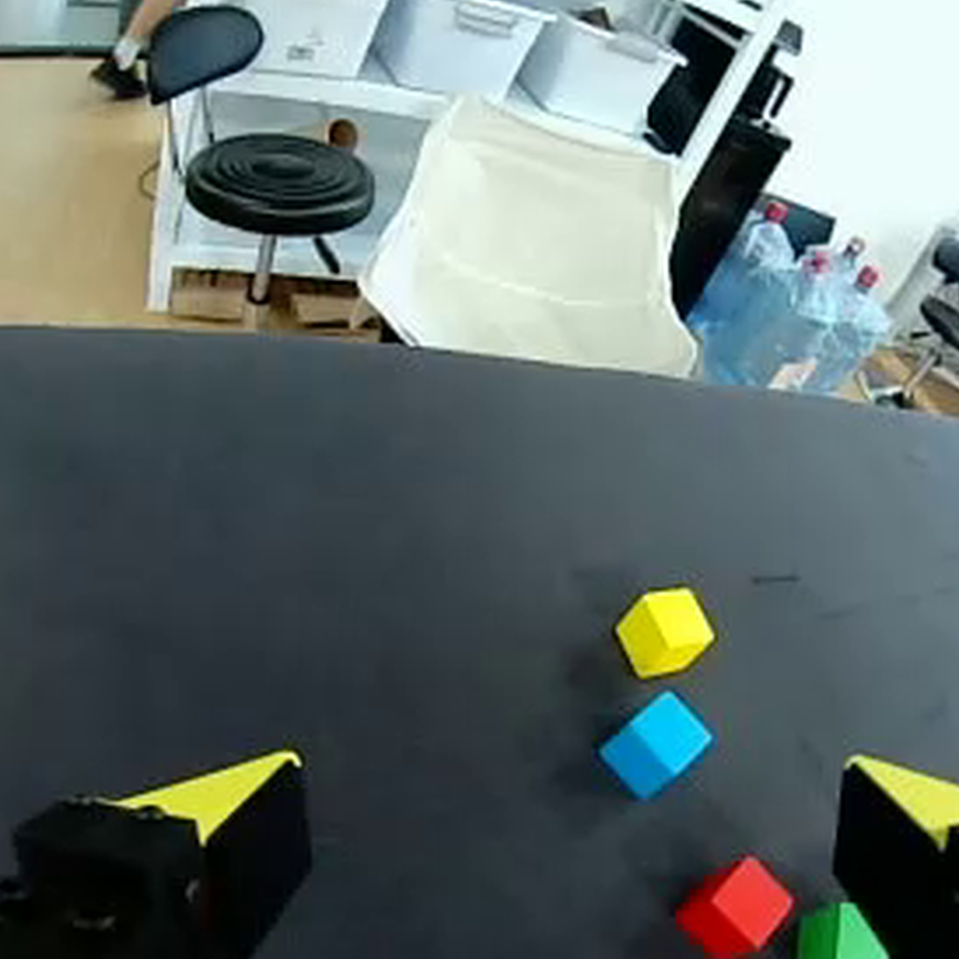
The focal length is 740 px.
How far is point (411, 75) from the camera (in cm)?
124.4
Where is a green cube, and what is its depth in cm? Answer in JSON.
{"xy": [841, 953], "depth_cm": 25.1}
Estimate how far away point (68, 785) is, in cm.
20.5
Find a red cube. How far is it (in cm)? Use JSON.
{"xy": [740, 904], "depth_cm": 25.2}
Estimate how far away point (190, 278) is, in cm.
149.4
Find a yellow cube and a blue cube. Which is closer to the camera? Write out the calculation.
Yellow cube: pixel (663, 631), depth ≈ 33.6 cm
Blue cube: pixel (663, 736), depth ≈ 29.6 cm
Compare the depths: 29.6 < 33.6
Closer: blue cube
